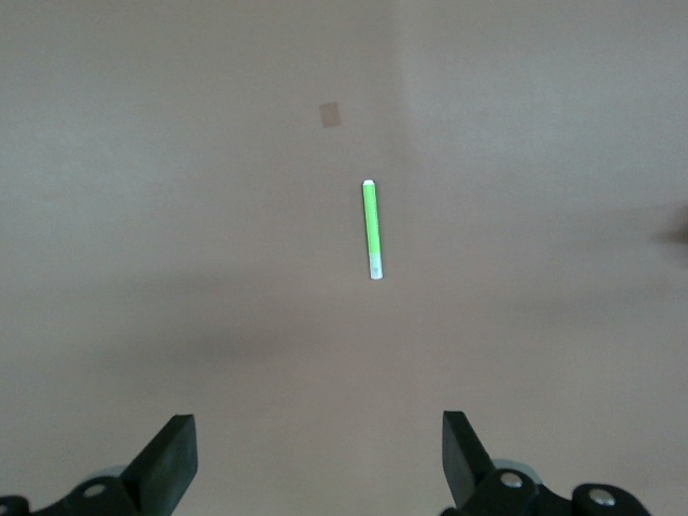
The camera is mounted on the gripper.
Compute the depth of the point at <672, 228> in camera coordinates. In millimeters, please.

562 millimeters

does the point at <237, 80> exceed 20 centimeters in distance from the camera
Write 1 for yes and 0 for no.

1

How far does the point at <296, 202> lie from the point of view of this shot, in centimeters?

56 centimeters

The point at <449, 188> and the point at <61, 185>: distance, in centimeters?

52 centimeters

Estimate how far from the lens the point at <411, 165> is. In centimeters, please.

55 centimeters

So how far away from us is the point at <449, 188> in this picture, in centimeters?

55 centimeters

